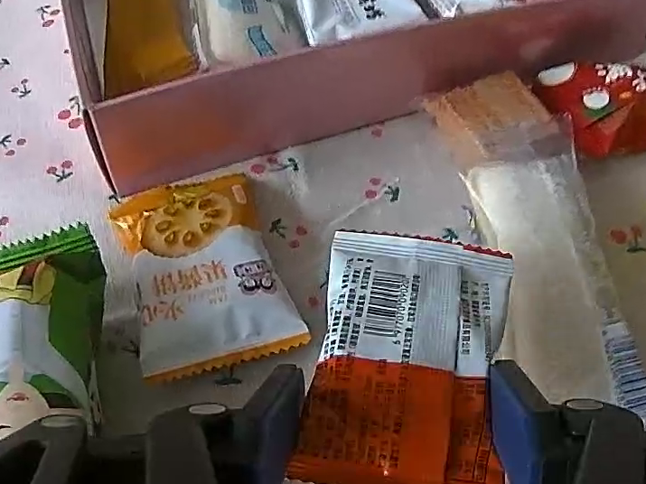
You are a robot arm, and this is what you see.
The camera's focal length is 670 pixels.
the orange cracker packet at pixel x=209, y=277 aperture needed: 43 mm
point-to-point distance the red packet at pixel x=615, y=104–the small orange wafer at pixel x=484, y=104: 54 mm
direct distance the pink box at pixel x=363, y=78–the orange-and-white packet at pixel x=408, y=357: 119 mm
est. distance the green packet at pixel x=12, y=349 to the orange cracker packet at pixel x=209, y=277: 65 mm
